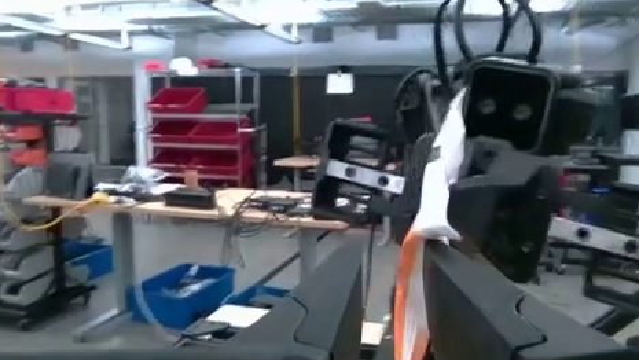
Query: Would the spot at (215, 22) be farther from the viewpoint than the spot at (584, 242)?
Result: Yes.
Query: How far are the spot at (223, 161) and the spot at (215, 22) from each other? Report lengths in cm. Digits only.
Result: 167
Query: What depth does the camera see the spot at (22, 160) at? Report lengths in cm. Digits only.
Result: 259
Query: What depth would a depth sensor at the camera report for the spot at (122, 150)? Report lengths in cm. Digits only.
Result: 526
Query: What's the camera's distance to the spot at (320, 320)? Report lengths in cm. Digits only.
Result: 7
